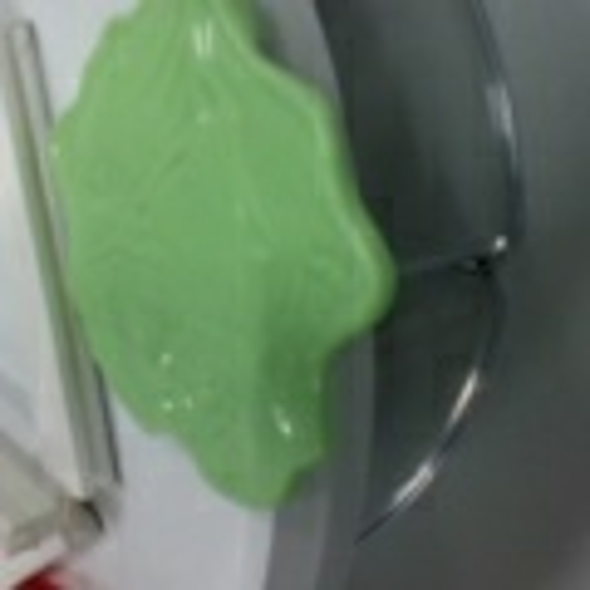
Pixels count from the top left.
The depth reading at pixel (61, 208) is 5.1 inches.
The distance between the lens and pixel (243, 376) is 3.9 inches.
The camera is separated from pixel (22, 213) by 5.0 inches.
